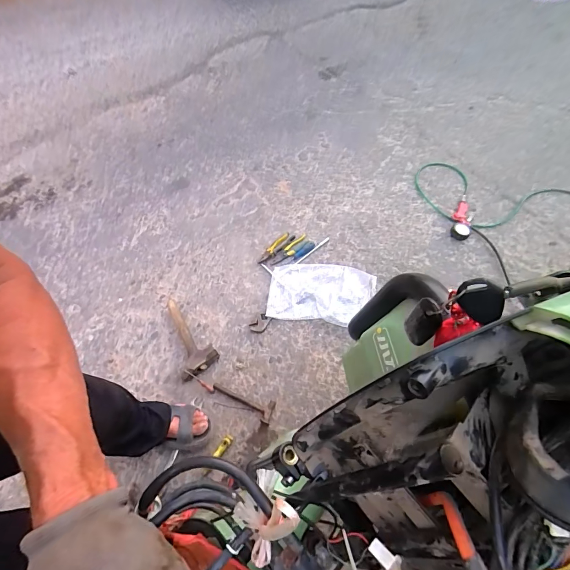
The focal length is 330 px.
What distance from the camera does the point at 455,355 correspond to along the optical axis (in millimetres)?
202

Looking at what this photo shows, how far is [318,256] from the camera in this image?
138.6 centimetres

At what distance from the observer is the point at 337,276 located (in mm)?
1272

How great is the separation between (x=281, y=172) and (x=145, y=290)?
887 mm

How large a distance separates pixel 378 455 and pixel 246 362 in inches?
34.78

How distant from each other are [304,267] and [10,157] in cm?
200.3

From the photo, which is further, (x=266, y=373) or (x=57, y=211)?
(x=57, y=211)

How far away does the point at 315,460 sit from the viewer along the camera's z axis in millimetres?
373

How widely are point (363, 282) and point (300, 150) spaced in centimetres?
98.8

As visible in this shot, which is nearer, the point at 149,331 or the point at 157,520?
the point at 157,520

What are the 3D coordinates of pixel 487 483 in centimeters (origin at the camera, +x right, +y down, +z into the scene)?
(13.3, 13.0, 21.7)

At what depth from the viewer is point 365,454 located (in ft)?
0.975

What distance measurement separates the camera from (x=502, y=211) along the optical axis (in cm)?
148.4

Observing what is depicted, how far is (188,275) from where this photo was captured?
1344 mm

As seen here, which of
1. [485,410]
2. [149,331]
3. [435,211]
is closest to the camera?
[485,410]

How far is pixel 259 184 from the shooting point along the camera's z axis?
1649 millimetres

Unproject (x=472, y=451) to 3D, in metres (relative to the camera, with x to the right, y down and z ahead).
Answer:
(0.128, 0.114, 0.225)

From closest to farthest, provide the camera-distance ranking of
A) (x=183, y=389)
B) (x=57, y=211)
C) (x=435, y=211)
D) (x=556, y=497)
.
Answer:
(x=556, y=497) → (x=183, y=389) → (x=435, y=211) → (x=57, y=211)

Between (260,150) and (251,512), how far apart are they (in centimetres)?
188.4

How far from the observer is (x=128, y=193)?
5.459ft

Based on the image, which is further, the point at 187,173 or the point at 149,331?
the point at 187,173

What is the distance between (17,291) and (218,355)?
0.876m

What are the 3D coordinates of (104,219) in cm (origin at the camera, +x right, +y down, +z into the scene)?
(-87.9, -32.0, 160.4)
